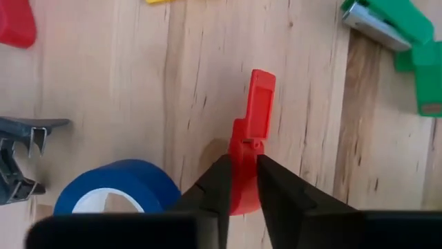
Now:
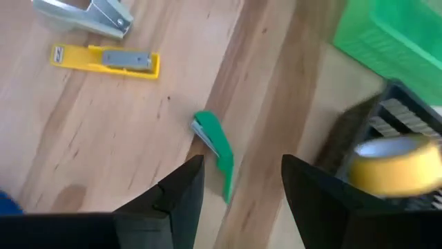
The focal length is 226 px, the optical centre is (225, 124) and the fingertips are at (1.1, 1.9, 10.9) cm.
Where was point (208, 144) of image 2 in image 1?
[387, 33]
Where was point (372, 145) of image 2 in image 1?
out of view
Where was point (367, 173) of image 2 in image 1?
out of view
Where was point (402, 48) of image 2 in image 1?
out of view
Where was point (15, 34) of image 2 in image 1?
out of view
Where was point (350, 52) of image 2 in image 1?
out of view
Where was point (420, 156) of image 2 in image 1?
out of view
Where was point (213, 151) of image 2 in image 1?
[396, 41]
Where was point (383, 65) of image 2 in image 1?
out of view
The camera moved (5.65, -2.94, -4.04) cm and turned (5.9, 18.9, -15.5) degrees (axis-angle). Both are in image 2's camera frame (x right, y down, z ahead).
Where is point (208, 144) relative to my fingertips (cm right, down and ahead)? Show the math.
Same point in image 1: (387, 33)
Lens distortion: small
Without the rotation = (387, 33) rotated by (-5.9, -18.9, 15.5) degrees = (303, 100)
Disparity in x = 303 - 208 = 95 px
Pixels from centre = 303 - 225 = 78 px
Depth = (focal length * move right - pixels from centre * move ahead) / disparity = (226 * 5.65 - 78 * (-4.04)) / 95 = (1276.9 - (-315.12)) / 95 = 1592.02 / 95 = 16.8 cm
Right of the camera = (x - centre x) * depth / focal length = (208 - 225) * 16.8 / 226 = -1.3 cm
Down from the camera = (y - centre y) * depth / focal length = (144 - 124) * 16.8 / 226 = 1.5 cm
From the fingertips = (right, down, depth) - fingertips = (-1.3, 1.5, 16.8) - (1.1, 1.9, 10.9) = (-2.4, -0.4, 5.9) cm
Between the fingers? no
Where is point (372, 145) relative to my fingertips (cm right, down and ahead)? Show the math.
Same point in image 1: out of view, so can't triangulate
Depth ~ 18.9 cm
Right of the camera = (x - centre x) * depth / focal length = (372 - 225) * 18.9 / 226 = 12.3 cm
Down from the camera = (y - centre y) * depth / focal length = (145 - 124) * 18.9 / 226 = 1.8 cm
From the fingertips = (right, down, depth) - fingertips = (12.3, 1.8, 18.9) - (1.1, 1.9, 10.9) = (11.2, -0.1, 8.0) cm
Between the fingers? no
